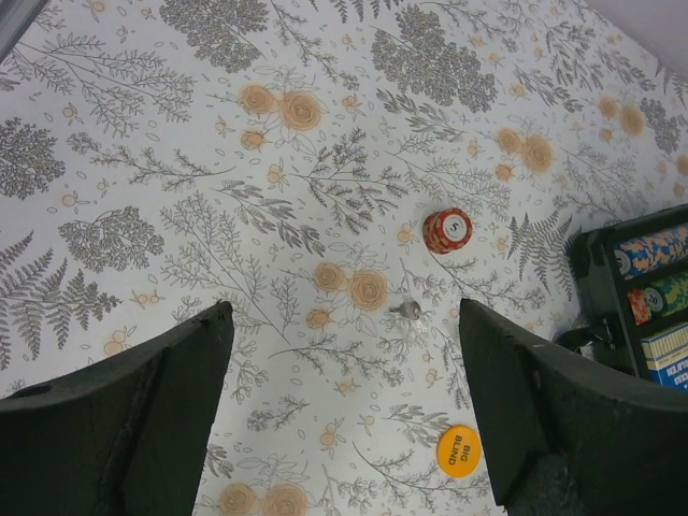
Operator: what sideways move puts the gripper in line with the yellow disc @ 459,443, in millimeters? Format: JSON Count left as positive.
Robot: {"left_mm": -110}
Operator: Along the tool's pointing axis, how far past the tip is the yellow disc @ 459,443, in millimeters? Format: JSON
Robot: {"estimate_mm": 47}
